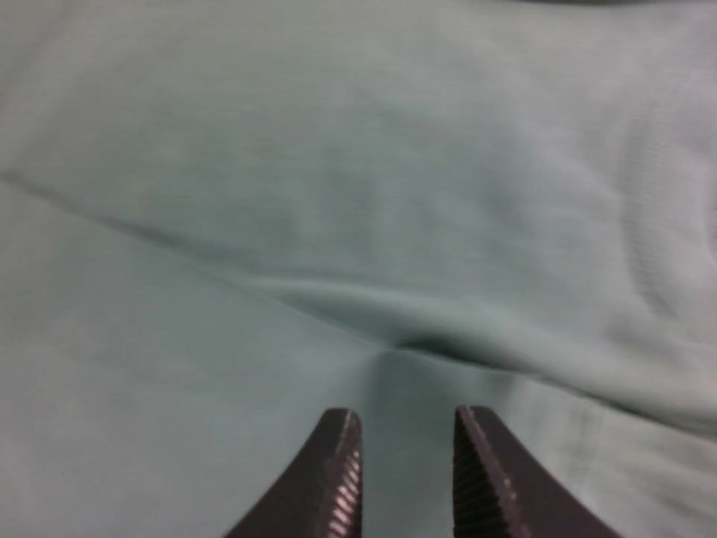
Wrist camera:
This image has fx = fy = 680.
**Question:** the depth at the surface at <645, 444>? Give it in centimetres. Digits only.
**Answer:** 21.4

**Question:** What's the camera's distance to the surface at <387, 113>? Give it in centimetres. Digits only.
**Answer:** 24.4

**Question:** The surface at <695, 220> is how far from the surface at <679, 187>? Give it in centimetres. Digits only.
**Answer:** 1.3

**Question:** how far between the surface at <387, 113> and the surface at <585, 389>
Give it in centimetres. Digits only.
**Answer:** 11.7

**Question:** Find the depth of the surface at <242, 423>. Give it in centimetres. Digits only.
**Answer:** 21.9

